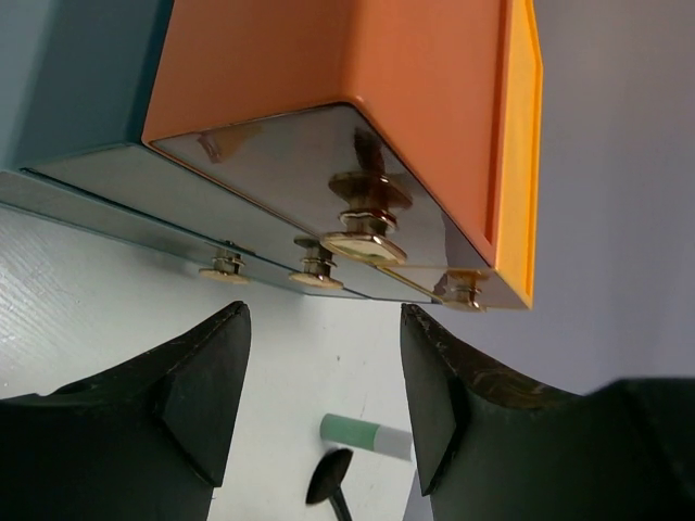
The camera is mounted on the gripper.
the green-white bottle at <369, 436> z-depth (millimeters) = 483
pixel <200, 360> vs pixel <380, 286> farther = pixel <380, 286>
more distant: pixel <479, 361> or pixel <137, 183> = pixel <137, 183>
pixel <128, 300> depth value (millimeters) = 299
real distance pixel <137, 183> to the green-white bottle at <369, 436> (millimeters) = 411
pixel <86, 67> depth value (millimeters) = 146
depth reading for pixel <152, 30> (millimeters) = 131
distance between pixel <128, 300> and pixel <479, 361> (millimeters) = 274
